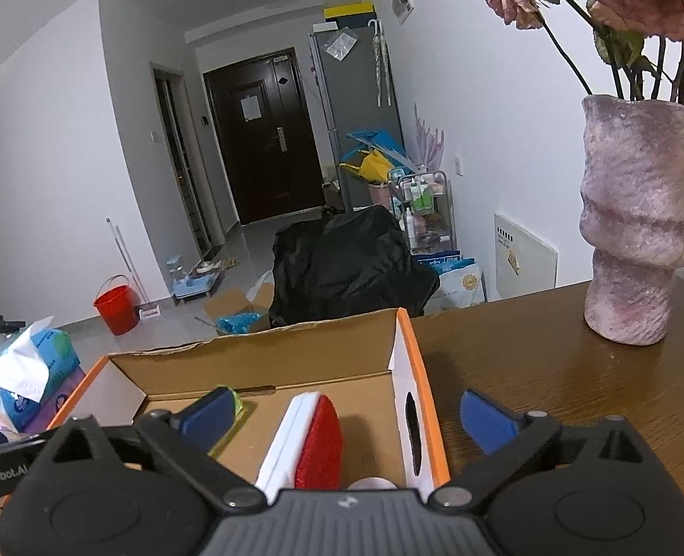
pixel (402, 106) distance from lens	2.41 metres
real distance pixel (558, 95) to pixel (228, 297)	1.77 metres
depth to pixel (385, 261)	1.36 metres
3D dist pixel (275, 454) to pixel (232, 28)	4.81 metres
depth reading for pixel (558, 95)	0.67 metres
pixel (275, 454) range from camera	0.18 metres
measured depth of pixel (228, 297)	1.91 metres
